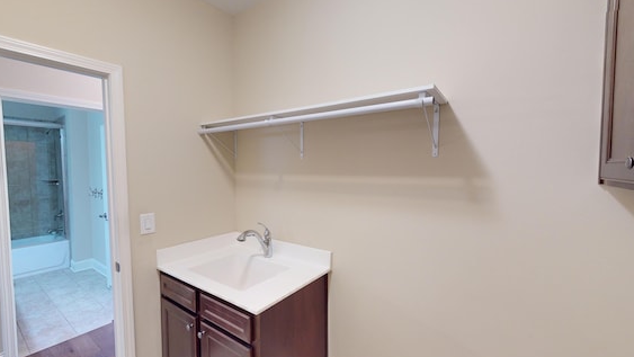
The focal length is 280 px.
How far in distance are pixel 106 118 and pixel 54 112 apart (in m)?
3.69

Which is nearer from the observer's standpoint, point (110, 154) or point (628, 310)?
point (628, 310)

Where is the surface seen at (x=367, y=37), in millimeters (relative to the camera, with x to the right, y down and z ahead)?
(286, -793, 1570)

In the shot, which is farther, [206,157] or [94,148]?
[94,148]

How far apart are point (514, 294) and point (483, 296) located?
122 mm

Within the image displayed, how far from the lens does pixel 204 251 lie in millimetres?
2035

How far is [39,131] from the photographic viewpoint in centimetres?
414

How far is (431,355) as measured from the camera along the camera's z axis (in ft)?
4.65

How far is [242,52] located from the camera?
7.08ft

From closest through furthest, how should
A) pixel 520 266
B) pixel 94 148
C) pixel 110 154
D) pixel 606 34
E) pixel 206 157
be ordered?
pixel 606 34 → pixel 520 266 → pixel 110 154 → pixel 206 157 → pixel 94 148

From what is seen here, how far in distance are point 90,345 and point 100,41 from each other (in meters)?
2.38

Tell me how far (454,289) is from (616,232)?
0.65 meters

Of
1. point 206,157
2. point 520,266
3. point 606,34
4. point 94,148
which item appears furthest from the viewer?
point 94,148

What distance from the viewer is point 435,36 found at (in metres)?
1.37

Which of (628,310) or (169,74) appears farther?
(169,74)

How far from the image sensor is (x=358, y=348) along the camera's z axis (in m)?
1.66

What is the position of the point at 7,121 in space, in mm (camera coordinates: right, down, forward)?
(-4142, -769, 3755)

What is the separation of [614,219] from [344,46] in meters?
1.46

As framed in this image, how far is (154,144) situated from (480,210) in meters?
1.88

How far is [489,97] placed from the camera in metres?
1.24

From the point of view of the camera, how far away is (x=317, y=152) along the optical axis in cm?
179

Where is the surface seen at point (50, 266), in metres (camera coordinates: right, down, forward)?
(-3.75, 1.23, 3.93)

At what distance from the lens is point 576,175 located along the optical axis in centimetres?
108
